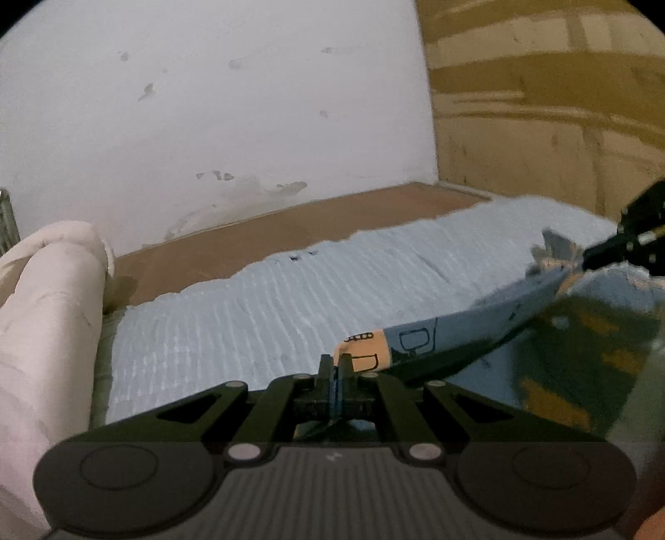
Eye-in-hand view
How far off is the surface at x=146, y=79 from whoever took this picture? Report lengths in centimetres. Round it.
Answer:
~90 centimetres.
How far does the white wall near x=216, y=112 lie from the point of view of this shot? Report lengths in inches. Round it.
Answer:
~43 inches.
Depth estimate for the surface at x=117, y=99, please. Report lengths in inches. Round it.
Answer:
~35 inches.
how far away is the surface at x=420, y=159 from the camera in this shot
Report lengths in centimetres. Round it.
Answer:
~146 centimetres.
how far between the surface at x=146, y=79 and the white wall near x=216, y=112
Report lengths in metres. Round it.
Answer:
~0.38 metres.
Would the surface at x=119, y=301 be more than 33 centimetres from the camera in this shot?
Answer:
Yes.
